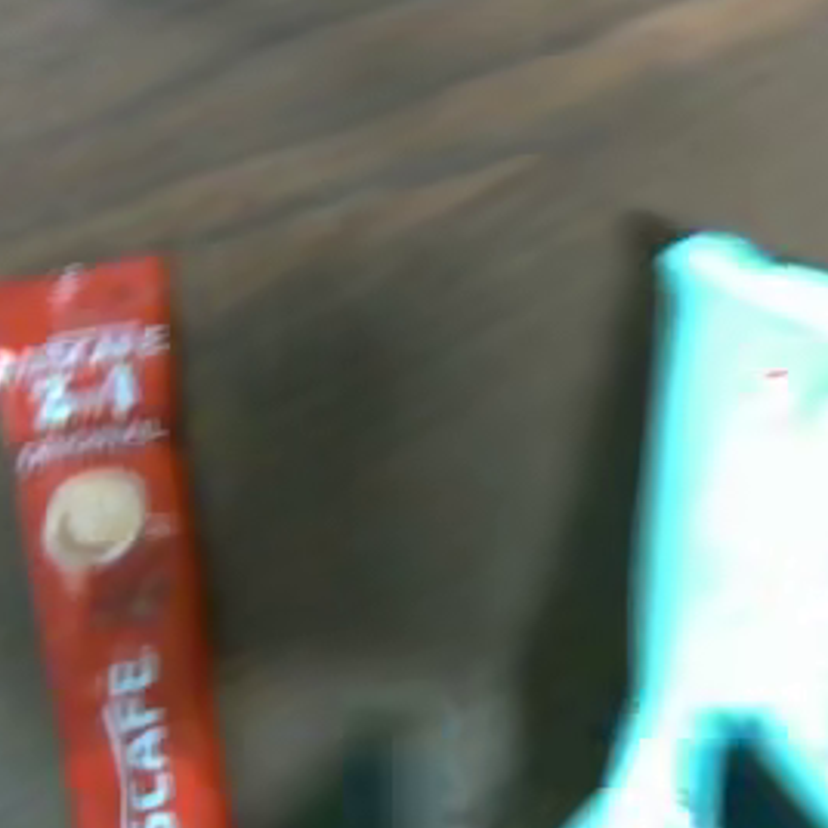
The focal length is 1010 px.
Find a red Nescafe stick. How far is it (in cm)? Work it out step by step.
Position in the image: (109, 607)
Edges: (38, 620), (204, 599)
Span in the image = sqrt((204 - 38)^2 + (620 - 599)^2) = 167 px
Real span ≈ 2.8 cm
Distance = focal length * real span / span in the image = 1010 * 2.8 / 167 = 16.9 cm
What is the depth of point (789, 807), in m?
0.07
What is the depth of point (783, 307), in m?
0.17
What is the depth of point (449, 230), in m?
0.20
